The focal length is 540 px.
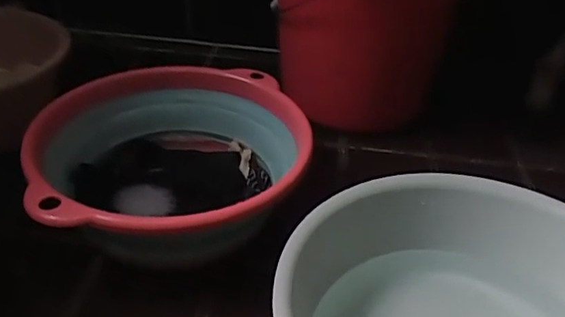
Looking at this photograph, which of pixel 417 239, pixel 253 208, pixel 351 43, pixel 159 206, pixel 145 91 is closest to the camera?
pixel 253 208

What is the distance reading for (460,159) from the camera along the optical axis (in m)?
0.946

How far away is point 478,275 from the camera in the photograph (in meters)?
0.647

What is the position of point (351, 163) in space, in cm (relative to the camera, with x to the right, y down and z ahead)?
(12.2, 0.9, 95.1)

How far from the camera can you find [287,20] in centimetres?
94.0

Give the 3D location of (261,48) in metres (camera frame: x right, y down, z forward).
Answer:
(-0.048, -0.251, 1.224)

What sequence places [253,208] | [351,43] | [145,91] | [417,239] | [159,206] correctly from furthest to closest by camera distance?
[351,43] > [145,91] > [159,206] > [417,239] > [253,208]

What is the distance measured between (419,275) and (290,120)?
0.938ft

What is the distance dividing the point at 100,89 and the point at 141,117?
0.240ft

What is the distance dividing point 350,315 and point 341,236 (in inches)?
4.09

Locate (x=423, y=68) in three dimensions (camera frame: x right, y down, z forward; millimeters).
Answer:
(296, -189, 1131)

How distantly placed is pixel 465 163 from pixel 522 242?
33.6cm

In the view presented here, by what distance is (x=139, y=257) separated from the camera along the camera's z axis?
65.6 cm

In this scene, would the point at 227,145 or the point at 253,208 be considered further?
the point at 227,145

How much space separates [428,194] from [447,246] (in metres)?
0.075

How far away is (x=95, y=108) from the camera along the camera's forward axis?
0.800m

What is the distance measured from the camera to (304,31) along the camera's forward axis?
0.970 meters

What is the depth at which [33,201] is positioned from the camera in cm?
57.6

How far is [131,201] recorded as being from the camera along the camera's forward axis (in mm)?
751

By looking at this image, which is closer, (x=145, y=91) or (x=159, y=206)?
(x=159, y=206)

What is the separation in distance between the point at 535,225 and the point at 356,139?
394 mm

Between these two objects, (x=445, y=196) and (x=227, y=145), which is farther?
(x=227, y=145)

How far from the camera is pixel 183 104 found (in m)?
0.847
